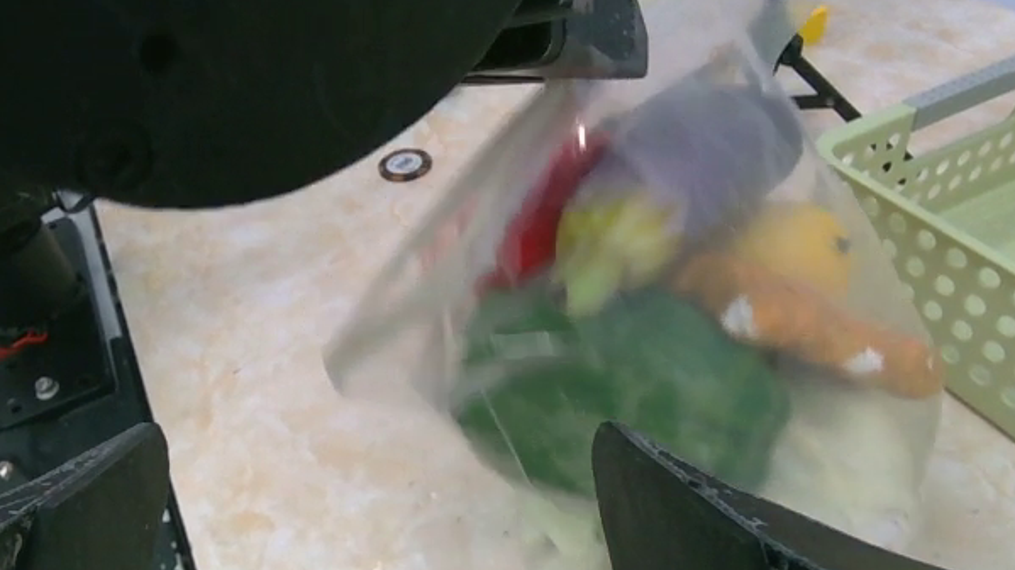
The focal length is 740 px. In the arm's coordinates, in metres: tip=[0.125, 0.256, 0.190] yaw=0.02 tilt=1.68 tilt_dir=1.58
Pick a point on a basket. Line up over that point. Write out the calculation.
Basket: at (990, 207)
Where the gripper would land: below the image
Offset right in the image ≈ 0.325 m
Offset up in the image ≈ 0.261 m
Image right, in the arm's axes = (cos(yaw), sin(yaw)) = (cos(0.02), sin(0.02)) = (1.000, 0.020)
Image up, in the arm's axes = (-sin(yaw), cos(yaw)) = (-0.020, 1.000)
Move = offset right × image right + offset up × image up = 0.325 × (1.000, 0.020) + 0.261 × (-0.020, 1.000) = (0.320, 0.268) m
Target = tip + move = (0.125, 0.256) + (0.320, 0.268) = (0.445, 0.524) m
Length of the move = √(0.320² + 0.268²) = 0.417 m
Lined up before the move (within 0.02 m)? 0.417 ≥ 0.02, so no
